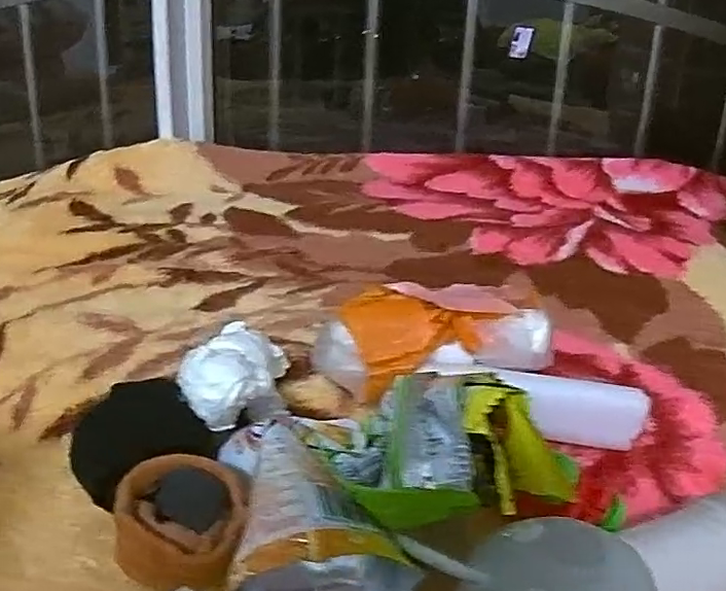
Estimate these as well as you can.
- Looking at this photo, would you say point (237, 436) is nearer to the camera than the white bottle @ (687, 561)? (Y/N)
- N
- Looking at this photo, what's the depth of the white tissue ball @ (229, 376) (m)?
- Roughly 0.260 m
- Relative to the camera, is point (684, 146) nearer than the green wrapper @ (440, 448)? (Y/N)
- N
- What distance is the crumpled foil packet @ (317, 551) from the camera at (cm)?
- Roughly 16.9 cm
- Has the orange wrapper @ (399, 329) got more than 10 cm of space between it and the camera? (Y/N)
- Y
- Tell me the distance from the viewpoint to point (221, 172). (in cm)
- Roughly 59.6 cm
